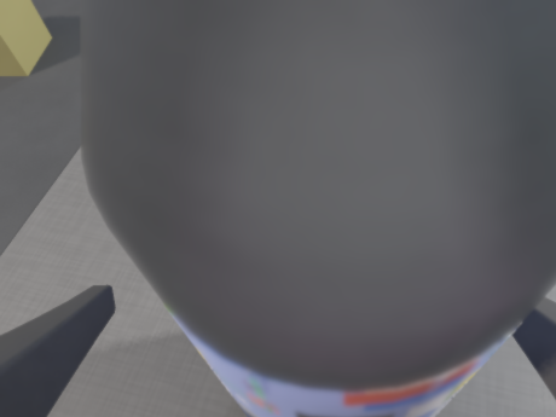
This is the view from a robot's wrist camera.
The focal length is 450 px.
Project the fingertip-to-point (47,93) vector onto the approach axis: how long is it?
approx. 15 centimeters
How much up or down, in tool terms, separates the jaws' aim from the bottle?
up 5 centimeters
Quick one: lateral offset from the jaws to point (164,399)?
left 5 centimeters
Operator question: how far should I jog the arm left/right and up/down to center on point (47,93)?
left 14 centimeters, then up 4 centimeters
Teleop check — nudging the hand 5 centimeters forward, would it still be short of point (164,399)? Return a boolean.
false
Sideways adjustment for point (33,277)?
left 11 centimeters
